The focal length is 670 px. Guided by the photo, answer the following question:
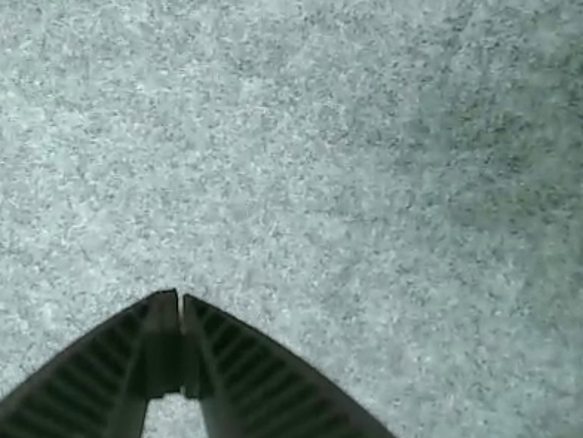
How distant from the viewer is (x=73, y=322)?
9.98 inches

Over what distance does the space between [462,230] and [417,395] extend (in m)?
0.060

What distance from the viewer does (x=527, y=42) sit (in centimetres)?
23.0

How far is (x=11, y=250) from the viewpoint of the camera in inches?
9.93

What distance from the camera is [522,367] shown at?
24.1 cm

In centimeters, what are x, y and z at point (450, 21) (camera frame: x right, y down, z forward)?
(5.3, -6.6, 23.1)

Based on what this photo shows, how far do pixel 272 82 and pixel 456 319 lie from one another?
10.4 cm

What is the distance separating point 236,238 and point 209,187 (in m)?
0.021

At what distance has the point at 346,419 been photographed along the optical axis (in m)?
0.095

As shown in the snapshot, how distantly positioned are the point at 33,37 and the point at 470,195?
16.9 centimetres

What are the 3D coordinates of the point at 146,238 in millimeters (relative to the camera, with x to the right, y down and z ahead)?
(-54, 7, 247)

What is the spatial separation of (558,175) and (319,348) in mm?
100

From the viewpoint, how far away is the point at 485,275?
0.238m

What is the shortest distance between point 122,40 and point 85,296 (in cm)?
9.8

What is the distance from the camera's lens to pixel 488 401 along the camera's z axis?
242mm

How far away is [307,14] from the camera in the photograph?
0.234 metres

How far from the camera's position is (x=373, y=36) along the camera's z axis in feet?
0.764

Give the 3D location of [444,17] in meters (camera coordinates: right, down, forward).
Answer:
(0.051, -0.068, 0.231)
